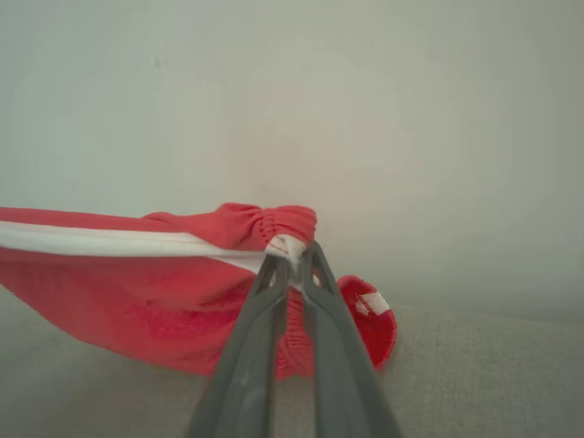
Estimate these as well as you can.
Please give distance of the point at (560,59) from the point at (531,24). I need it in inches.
~1.5 in
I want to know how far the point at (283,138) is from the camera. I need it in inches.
~15.4 in
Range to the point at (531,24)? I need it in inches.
~9.5 in
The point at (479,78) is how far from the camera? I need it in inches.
~10.8 in
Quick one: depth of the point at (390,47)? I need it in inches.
~11.6 in
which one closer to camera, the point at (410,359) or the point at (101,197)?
the point at (410,359)
